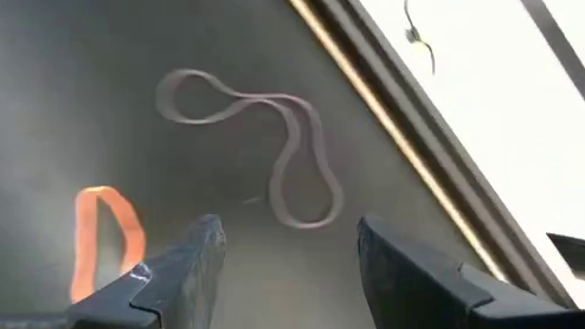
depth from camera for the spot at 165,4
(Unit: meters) ~0.213 m
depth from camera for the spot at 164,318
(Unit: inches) ~2.3 in
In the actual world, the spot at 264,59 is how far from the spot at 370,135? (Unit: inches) ~3.1 in
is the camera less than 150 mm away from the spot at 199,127 no
